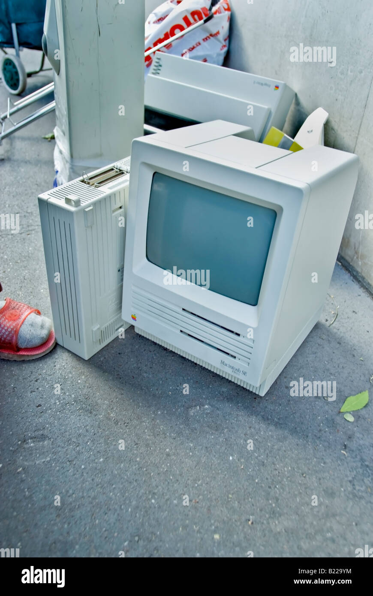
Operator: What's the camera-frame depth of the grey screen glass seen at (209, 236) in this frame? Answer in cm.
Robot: It's 85.0 cm away.
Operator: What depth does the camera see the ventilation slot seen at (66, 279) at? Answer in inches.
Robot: The depth is 36.2 in.
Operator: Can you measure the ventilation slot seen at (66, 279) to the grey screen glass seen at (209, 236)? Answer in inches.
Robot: Just about 9.0 in.
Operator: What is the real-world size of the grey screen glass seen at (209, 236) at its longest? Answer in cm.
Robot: 18.8 cm end to end.
